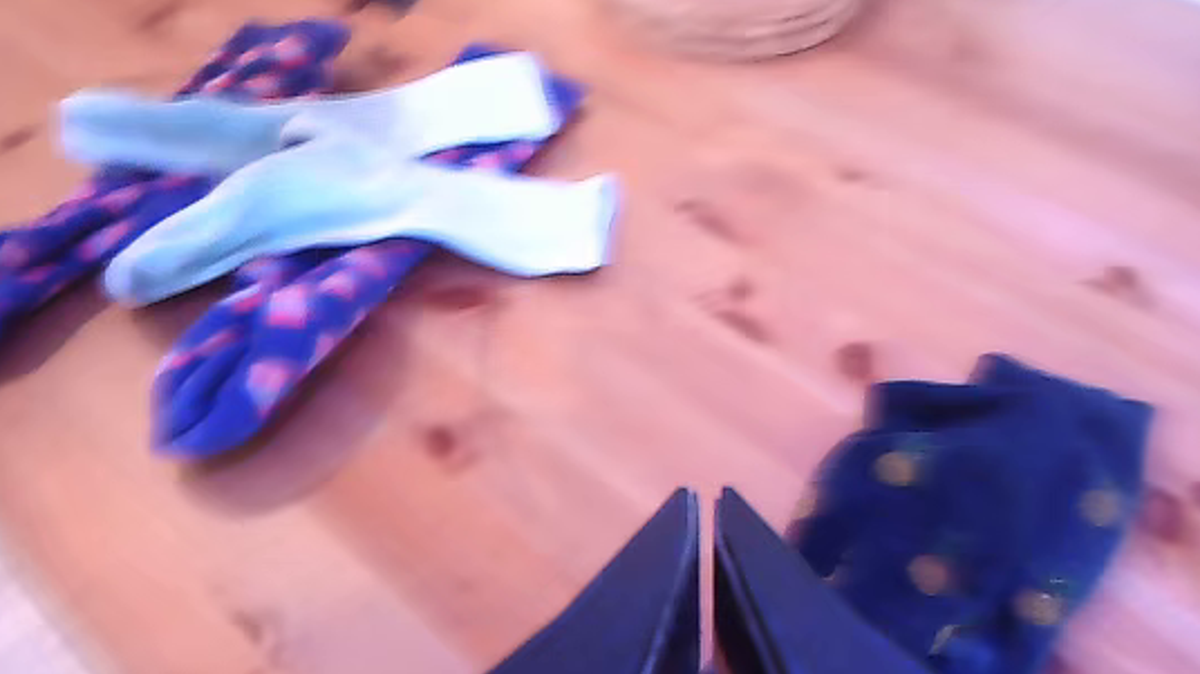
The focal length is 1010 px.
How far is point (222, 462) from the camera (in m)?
0.41
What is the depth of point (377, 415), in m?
0.43
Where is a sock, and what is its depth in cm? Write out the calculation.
Location: (327, 191)
Endpoints: (155, 227), (613, 192)
Apparent size = √((613 − 155)² + (227 − 192)²) = 459 px
True size ≈ 21.1 cm
Distance from the camera = focal length × true size / apparent size = 1010 × 21.1 / 459 = 46.4 cm
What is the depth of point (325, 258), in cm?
46.8
